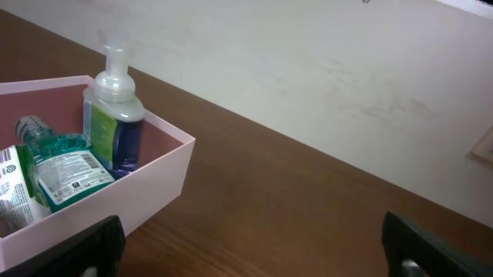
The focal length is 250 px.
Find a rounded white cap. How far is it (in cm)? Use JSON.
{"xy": [113, 84], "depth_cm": 27.7}
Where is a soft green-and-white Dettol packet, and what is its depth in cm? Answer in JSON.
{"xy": [25, 208], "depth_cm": 20.3}
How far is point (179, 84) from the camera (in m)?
0.675
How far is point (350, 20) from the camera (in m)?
0.504
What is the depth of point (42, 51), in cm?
59.1
